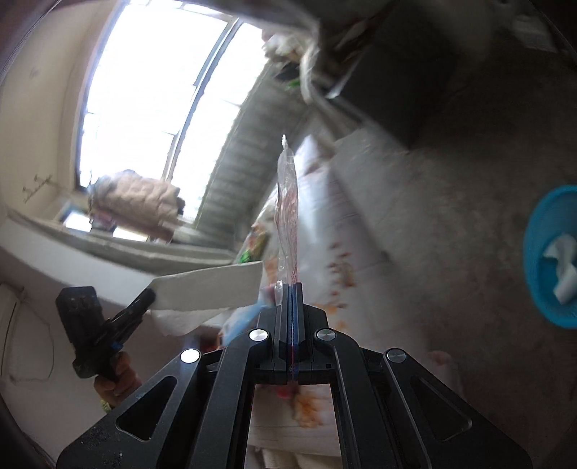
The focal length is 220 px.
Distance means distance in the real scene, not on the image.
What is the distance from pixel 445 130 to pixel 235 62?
1.766 m

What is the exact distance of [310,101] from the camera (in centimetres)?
82.0

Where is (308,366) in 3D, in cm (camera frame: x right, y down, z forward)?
(0.4, 4.3, 6.6)

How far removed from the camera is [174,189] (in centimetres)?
178.4

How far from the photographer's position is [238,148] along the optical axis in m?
2.017

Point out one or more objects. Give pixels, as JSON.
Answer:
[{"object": "blue bin", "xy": [551, 252]}]

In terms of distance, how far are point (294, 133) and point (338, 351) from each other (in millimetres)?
2247

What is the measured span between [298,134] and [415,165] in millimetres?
1472

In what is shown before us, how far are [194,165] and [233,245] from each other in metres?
0.989

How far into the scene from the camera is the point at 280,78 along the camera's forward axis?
1249 mm

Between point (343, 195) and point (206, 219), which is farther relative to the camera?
point (206, 219)

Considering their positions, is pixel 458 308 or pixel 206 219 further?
pixel 206 219

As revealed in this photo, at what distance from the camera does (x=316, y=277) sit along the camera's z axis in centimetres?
36.4

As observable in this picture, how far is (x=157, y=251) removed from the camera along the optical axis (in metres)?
1.471

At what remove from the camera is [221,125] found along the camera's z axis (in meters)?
1.825

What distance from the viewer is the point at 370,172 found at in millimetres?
980

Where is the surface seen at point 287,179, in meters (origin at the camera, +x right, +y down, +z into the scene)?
(-0.005, -0.040, 0.144)

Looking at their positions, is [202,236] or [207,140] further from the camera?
[202,236]
